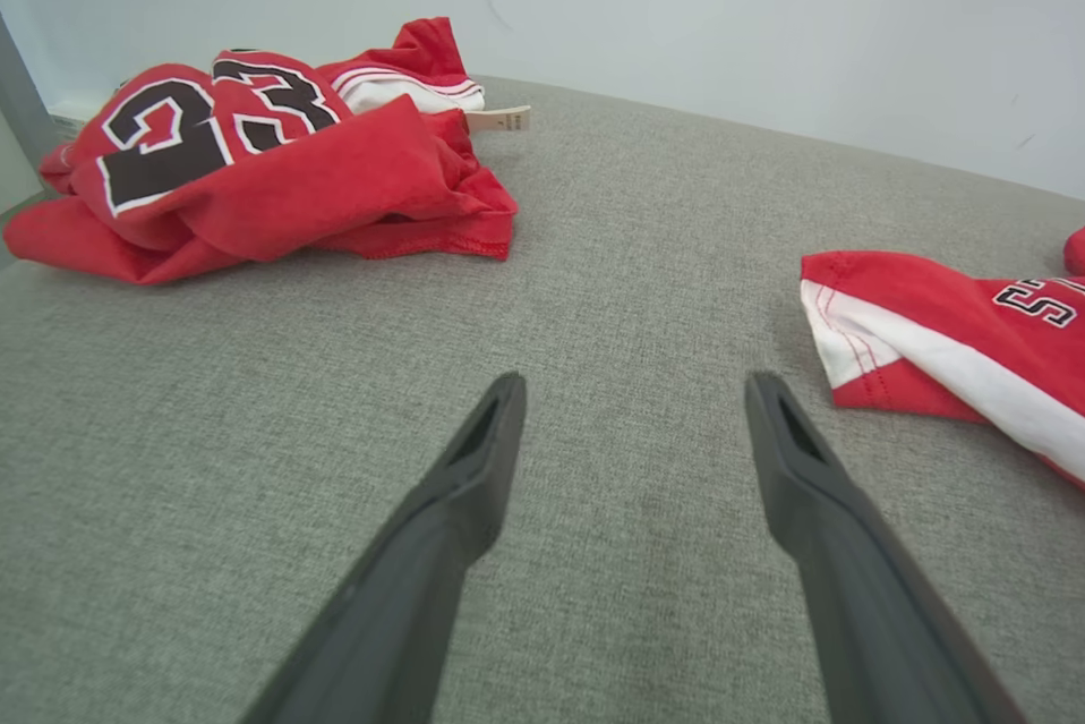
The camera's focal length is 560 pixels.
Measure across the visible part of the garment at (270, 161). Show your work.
Actual size: about 18.1 cm
Opposite edges: (45, 177), (472, 147)
Size in pixels = sqrt((472 - 45)^2 + (177 - 147)^2) = 428 px
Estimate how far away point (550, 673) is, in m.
0.134
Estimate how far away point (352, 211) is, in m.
0.193
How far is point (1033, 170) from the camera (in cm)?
56.0
